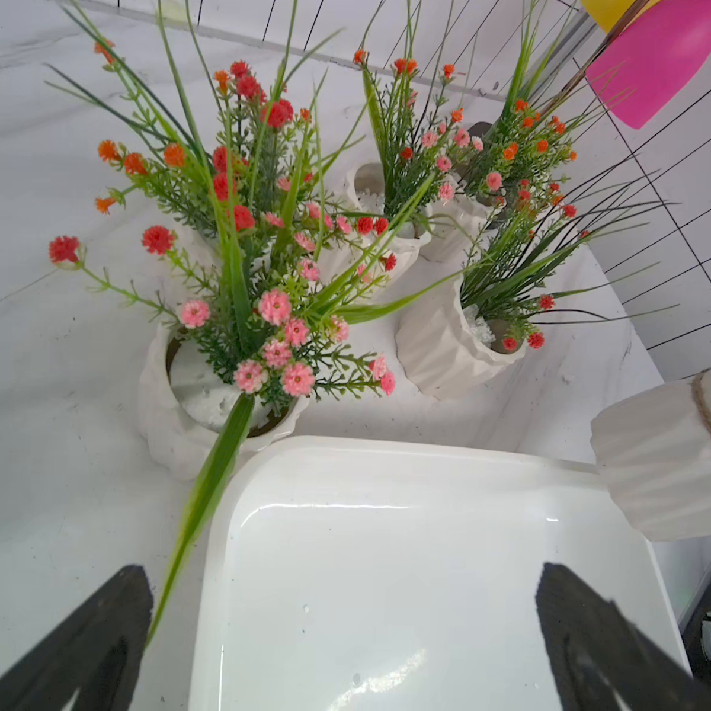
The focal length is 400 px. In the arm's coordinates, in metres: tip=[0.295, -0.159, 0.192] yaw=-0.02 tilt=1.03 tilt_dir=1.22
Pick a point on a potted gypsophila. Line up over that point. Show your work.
Potted gypsophila: pixel (697, 448)
Where the gripper would land: (193, 580)
Gap right in the picture: about 0.247 m
Gap up in the picture: about 0.063 m
Picture right, in the arm's axes = (cos(yaw), sin(yaw)) = (cos(-0.02), sin(-0.02)) = (1.000, -0.020)
Picture up, in the arm's axes = (-sin(yaw), cos(yaw)) = (0.020, 1.000)
Move = gap right * picture right + gap up * picture up = 0.247 * (1.000, -0.020) + 0.063 * (0.020, 1.000) = (0.248, 0.058) m
New position = tip + move = (0.295, -0.159) + (0.248, 0.058) = (0.543, -0.101) m
Distance to move = sqrt(0.248^2 + 0.058^2) = 0.255 m
Lined up already (within 0.02 m)? 0.255 >= 0.02, so no
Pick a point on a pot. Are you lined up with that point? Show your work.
Pot: pixel (677, 492)
Where the gripper would land: (193, 580)
Gap right in the picture: about 0.253 m
Gap up in the picture: about 0.043 m
Picture right, in the arm's axes = (cos(yaw), sin(yaw)) = (cos(-0.02), sin(-0.02)) = (1.000, -0.020)
Picture up, in the arm's axes = (-sin(yaw), cos(yaw)) = (0.020, 1.000)
Move = gap right * picture right + gap up * picture up = 0.253 * (1.000, -0.020) + 0.043 * (0.020, 1.000) = (0.254, 0.038) m
New position = tip + move = (0.295, -0.159) + (0.254, 0.038) = (0.549, -0.121) m
Distance to move = sqrt(0.254^2 + 0.038^2) = 0.257 m
Lined up (within 0.02 m)? 0.257 >= 0.02, so no
